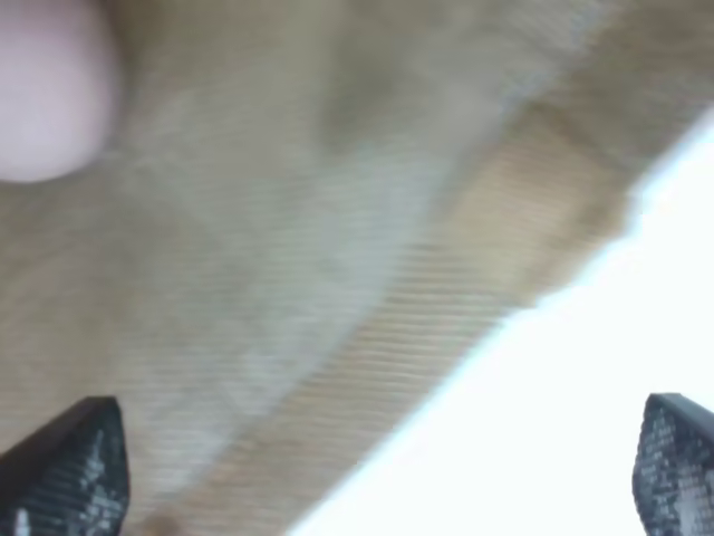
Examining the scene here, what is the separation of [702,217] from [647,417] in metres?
0.163

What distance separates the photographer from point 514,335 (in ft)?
0.858

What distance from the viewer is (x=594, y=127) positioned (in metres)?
0.242

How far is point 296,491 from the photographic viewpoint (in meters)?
0.271

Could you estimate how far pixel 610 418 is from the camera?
10.23 inches

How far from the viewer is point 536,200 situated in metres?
0.253

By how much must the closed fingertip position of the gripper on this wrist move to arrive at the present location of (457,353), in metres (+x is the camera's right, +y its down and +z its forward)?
(0.036, 0.001, 0.144)

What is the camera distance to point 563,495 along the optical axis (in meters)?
0.264

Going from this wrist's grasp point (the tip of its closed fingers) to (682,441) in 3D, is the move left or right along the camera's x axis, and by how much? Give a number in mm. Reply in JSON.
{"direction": "right", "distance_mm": 46}

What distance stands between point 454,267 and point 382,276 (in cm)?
2.9

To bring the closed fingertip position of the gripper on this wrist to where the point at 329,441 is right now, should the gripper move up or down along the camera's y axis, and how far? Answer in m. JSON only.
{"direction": "down", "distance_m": 0.037}

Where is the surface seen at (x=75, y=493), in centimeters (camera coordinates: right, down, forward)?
(-4.1, 3.2, 9.9)

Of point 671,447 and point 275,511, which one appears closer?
point 671,447

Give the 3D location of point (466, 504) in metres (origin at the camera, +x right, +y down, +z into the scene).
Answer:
(0.044, 0.092, 0.268)

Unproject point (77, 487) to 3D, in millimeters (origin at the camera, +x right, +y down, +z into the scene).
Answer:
(-40, 31, 99)

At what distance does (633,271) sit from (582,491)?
3.42 inches

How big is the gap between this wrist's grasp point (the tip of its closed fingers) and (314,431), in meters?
0.152

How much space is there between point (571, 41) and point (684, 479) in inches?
6.88

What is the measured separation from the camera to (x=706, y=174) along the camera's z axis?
0.251 metres

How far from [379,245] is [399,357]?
1.81 inches

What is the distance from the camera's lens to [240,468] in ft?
0.890

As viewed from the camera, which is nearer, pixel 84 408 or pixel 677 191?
pixel 84 408

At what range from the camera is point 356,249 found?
25.4 cm

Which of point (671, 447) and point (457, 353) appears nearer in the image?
point (671, 447)

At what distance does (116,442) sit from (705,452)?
9.3cm
